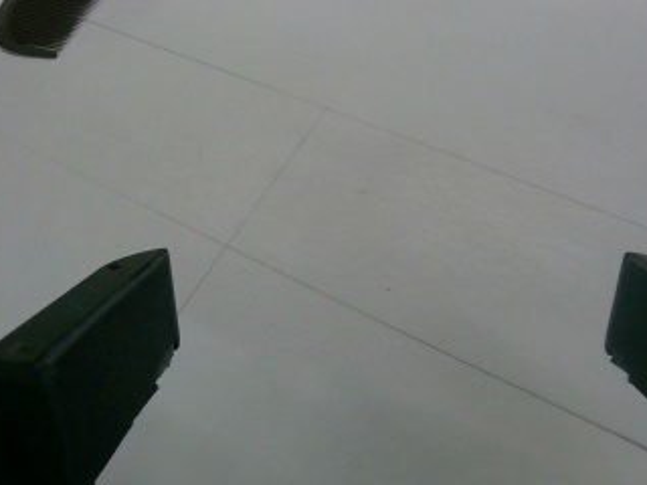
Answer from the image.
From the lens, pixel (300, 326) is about 18.2 centimetres away.
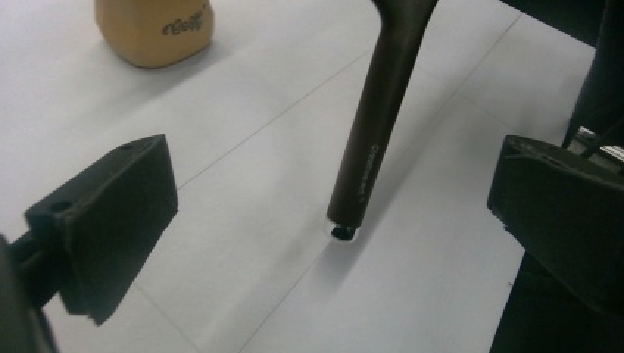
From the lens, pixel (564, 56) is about 40.2 centimetres away.
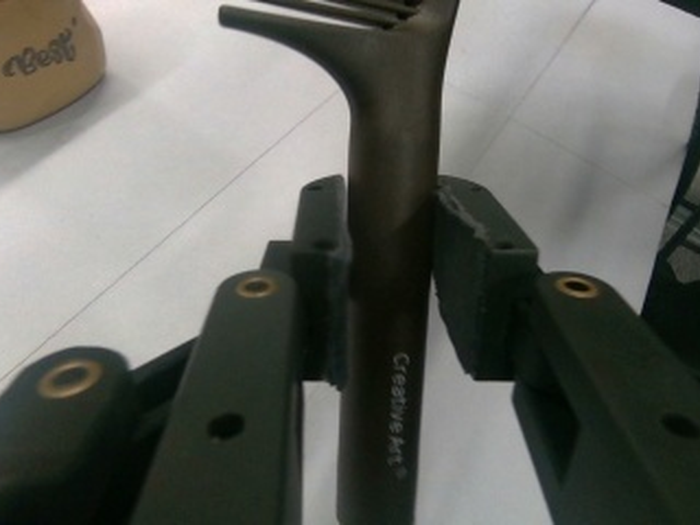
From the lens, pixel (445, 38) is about 9.5 centimetres away.
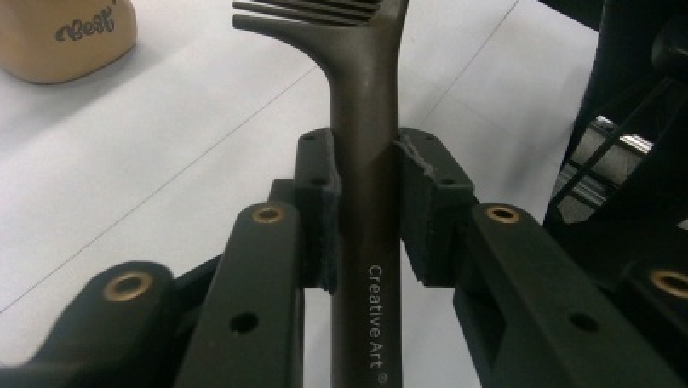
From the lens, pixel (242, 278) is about 5.9 centimetres away.
